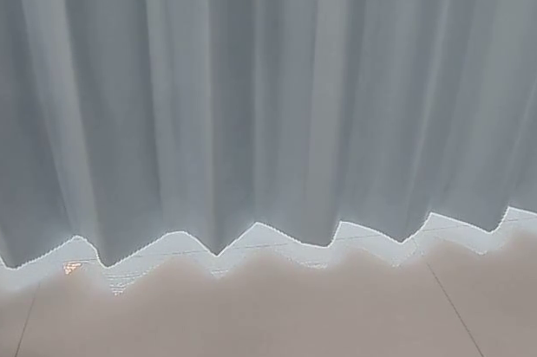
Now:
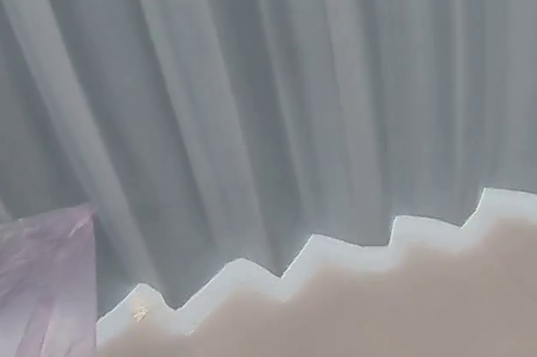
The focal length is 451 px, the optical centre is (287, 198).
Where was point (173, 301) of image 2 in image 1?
[107, 258]
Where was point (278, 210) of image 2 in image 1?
[230, 189]
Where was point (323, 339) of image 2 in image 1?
[248, 320]
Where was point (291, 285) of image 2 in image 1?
[227, 264]
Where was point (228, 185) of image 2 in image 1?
[187, 151]
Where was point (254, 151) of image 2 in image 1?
[220, 121]
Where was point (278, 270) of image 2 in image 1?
[216, 248]
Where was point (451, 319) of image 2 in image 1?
[377, 324]
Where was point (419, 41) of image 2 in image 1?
[399, 51]
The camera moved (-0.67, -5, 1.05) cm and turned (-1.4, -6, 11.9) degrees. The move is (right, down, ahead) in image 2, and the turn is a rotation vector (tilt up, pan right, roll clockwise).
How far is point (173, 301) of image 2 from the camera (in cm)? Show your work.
In image 1: (107, 258)
Lens distortion: too large to triangulate
Depth ≈ 85.1 cm
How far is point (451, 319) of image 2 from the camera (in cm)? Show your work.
In image 1: (377, 324)
Lens distortion: too large to triangulate
Depth ≈ 73.0 cm
